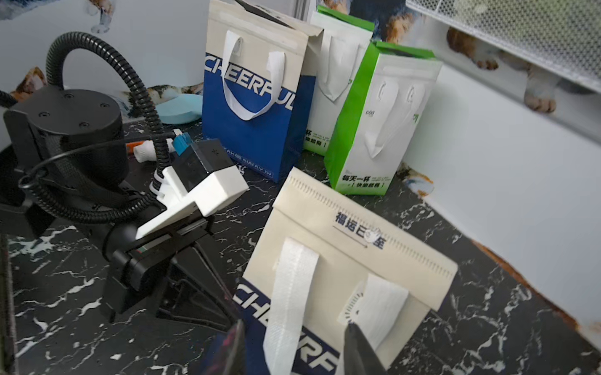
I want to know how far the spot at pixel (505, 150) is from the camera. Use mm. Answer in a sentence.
From where the picture was taken, the spot at pixel (505, 150) is about 516 mm away.
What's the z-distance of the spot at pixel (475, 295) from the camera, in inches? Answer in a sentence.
From the viewpoint of this photo, the spot at pixel (475, 295) is 19.3 in away.
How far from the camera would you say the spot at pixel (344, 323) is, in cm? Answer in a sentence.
From the lens, the spot at pixel (344, 323) is about 18.7 cm away.
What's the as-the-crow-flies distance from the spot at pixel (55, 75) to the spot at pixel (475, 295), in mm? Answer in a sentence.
The distance from the spot at pixel (55, 75) to the spot at pixel (475, 295) is 615 mm.
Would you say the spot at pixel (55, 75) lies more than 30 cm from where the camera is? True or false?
false
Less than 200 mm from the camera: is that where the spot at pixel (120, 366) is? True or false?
false
